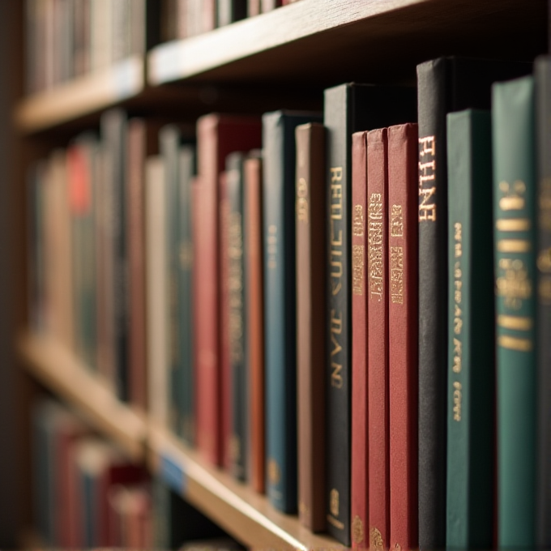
camera to the red book seen at column 401, row 331 distance pls
(Unit: centimetres) Just the number. -> 61.1
Which is the more faraway one, the burgundy book seen at column 377, row 333 or the teal book seen at column 514, row 309? -> burgundy book
Which is the bigger of the two objects in reality, the teal book seen at column 514, row 309 or the black book seen at column 339, row 132? -> black book
How far apart, point to point, are the leather book cover seen at column 433, row 264 and the red book seen at column 401, row 331? (Unit: centimetres) Just the number. -> 4.5
